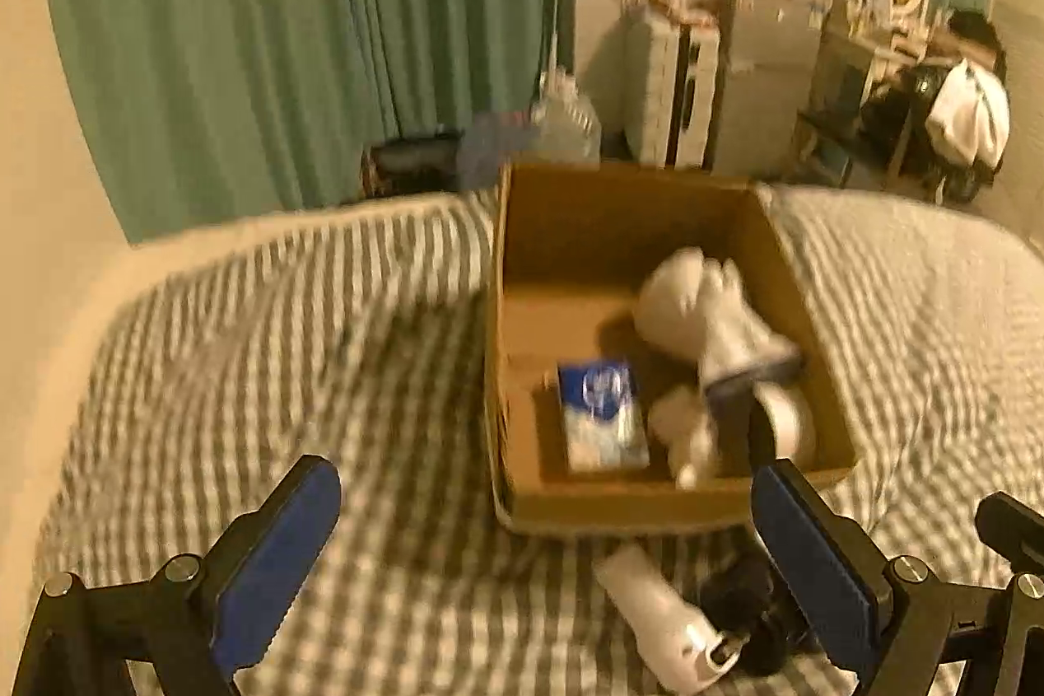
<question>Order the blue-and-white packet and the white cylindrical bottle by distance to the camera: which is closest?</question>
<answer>The white cylindrical bottle</answer>
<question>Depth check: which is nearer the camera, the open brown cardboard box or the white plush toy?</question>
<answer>The open brown cardboard box</answer>
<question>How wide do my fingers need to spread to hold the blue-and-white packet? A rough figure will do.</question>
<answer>0.05 meters</answer>
